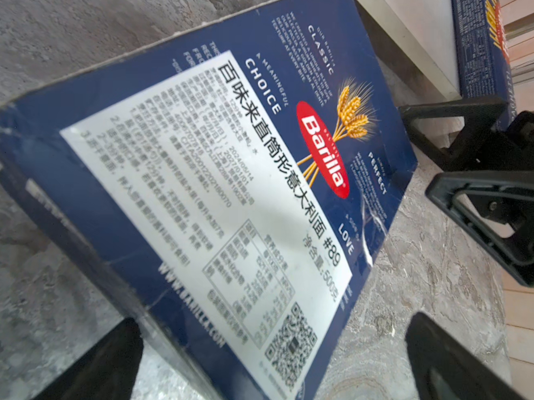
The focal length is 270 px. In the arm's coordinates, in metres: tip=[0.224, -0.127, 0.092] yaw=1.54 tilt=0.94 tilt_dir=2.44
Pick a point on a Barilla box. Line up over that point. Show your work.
Barilla box: pixel (481, 49)
Where the gripper would land: (270, 325)
Error right in the picture ~ 0.296 m
Error up in the picture ~ 0.226 m
Picture right, in the arm's axes = (cos(yaw), sin(yaw)) = (cos(1.54), sin(1.54)) = (0.031, 1.000)
Picture up, in the arm's axes = (-sin(yaw), cos(yaw)) = (-1.000, 0.031)
Move = error right * picture right + error up * picture up = 0.296 * (0.031, 1.000) + 0.226 * (-1.000, 0.031) = (-0.217, 0.303) m
Target = tip + move = (0.224, -0.127) + (-0.217, 0.303) = (0.007, 0.176) m
Length of the move = sqrt((-0.217)**2 + 0.303**2) = 0.373 m
Already lined up (within 0.02 m)? 0.373 >= 0.02, so no
